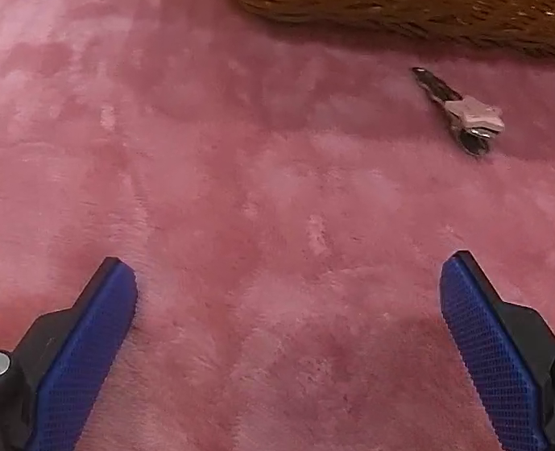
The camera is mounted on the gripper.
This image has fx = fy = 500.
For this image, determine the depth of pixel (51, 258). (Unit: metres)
0.120 metres
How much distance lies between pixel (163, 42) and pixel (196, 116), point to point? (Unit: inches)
1.7 inches
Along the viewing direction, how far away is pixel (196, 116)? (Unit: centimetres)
15.8 centimetres
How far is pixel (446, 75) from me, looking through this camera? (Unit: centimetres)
19.5 centimetres
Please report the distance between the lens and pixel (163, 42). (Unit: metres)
0.178 metres
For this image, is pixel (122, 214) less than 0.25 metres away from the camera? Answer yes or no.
yes
